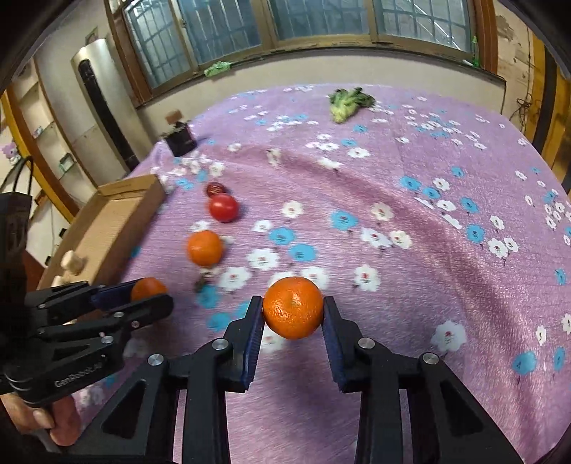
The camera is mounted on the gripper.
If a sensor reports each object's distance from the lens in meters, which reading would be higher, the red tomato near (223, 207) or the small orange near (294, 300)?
the red tomato

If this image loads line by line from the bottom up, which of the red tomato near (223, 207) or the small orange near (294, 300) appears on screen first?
the small orange

